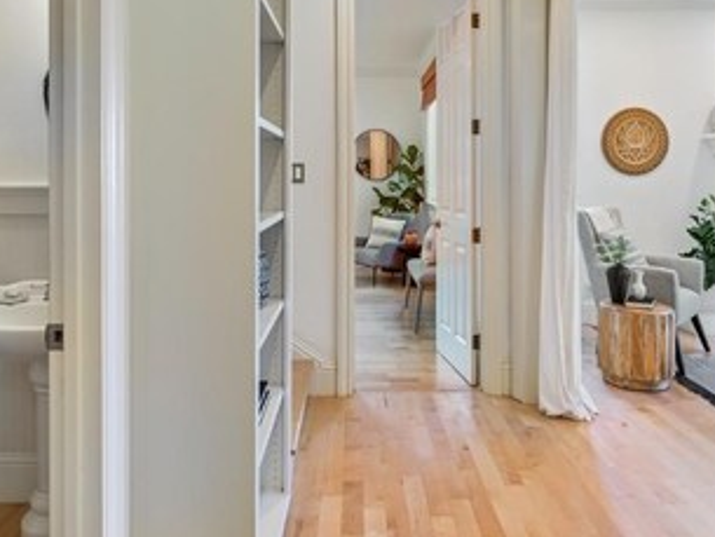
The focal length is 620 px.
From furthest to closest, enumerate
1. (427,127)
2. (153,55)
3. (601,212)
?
(427,127) > (601,212) > (153,55)

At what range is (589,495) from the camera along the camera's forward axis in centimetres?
250

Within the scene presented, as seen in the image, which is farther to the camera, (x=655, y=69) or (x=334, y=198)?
(x=655, y=69)

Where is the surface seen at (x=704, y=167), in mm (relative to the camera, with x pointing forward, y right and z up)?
(5169, 2858, 863)

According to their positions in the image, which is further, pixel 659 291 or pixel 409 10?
pixel 409 10

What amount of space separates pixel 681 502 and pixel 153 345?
6.77ft

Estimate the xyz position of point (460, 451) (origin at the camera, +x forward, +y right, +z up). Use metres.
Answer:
(2.86, 0.44, -0.76)

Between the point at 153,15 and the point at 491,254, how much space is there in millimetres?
2485

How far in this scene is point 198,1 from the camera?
4.18 feet

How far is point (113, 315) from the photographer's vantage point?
1.24 m

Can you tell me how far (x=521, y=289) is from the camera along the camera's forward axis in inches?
133

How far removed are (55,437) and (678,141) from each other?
17.3 ft

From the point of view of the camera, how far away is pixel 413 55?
23.0 feet

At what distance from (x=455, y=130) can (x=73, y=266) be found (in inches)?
117

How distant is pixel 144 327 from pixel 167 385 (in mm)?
138

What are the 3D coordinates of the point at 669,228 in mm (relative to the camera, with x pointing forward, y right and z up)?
(5234, 2566, 365)

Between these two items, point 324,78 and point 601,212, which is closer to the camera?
point 324,78

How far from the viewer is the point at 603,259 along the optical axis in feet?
13.3

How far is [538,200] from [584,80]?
7.82 ft

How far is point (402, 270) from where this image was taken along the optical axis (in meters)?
6.84

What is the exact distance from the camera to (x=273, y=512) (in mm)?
2153

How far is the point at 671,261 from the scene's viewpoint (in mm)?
4466

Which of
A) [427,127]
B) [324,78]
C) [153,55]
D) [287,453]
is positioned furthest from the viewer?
[427,127]
